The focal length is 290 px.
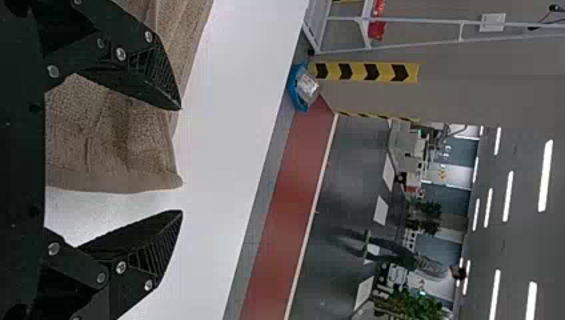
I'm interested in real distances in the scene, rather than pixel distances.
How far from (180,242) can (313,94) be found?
1901mm

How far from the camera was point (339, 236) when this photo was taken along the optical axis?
3918 millimetres

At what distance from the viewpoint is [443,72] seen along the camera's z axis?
180.2 centimetres

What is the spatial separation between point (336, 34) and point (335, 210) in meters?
2.098

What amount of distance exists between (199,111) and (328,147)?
2.800 m

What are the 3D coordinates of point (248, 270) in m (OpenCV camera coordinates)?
(-0.263, 0.766, 1.988)

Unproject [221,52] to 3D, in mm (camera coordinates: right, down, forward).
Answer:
(-63, -103, 281)

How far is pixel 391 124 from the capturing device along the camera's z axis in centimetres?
620.1

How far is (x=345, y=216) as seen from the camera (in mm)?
4086

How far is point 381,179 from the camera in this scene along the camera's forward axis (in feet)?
20.420

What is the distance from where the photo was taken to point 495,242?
7.331 meters

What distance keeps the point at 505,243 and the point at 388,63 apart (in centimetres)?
670.6

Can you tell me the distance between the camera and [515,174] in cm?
683.2

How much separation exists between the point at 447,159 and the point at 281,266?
37.773 feet

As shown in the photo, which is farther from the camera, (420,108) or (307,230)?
(307,230)

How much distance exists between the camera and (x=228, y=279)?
1.145 ft

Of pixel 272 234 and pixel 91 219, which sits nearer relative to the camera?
pixel 91 219

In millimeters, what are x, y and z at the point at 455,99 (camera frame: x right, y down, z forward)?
(1182, -417, 2019)

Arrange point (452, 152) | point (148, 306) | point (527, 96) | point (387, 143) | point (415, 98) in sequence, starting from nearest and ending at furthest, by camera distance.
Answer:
point (148, 306) < point (527, 96) < point (415, 98) < point (387, 143) < point (452, 152)

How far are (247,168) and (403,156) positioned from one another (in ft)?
25.406

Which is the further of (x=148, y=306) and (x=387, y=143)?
(x=387, y=143)

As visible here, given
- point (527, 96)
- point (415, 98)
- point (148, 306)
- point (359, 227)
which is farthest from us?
point (359, 227)

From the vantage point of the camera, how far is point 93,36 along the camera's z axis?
0.117m
